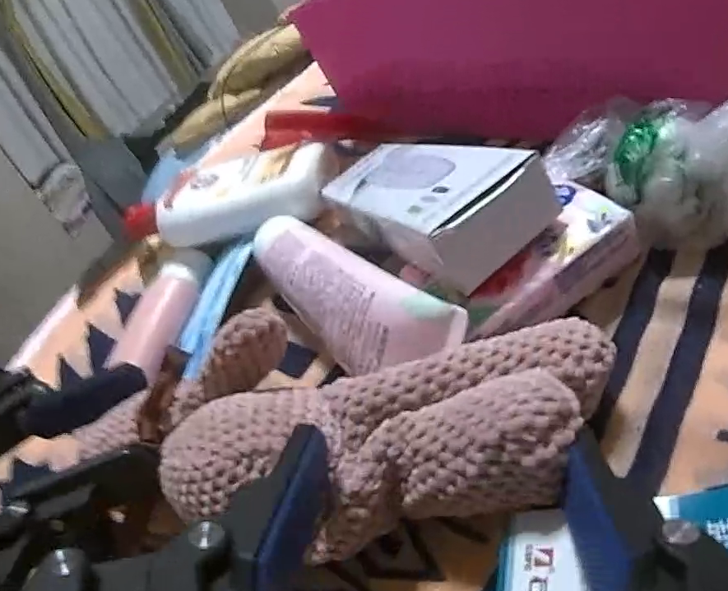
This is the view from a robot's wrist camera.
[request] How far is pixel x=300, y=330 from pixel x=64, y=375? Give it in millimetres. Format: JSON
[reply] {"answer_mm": 240}
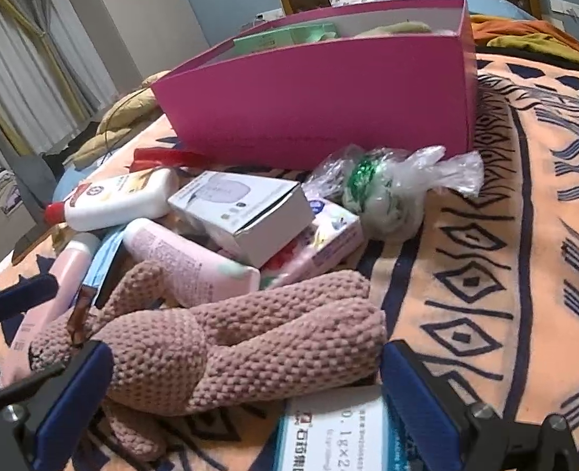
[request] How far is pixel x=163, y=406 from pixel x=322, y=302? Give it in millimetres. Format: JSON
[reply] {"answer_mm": 84}
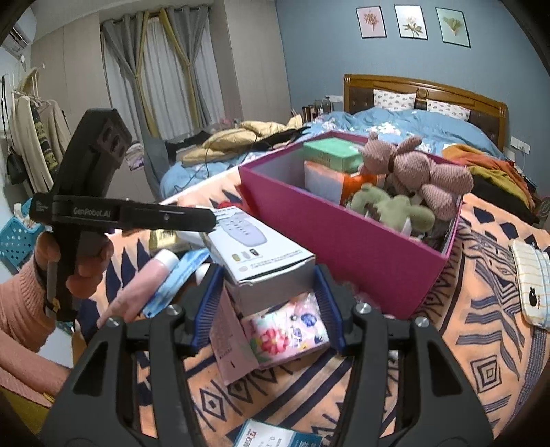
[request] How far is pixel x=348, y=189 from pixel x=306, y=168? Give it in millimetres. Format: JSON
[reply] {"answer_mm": 87}
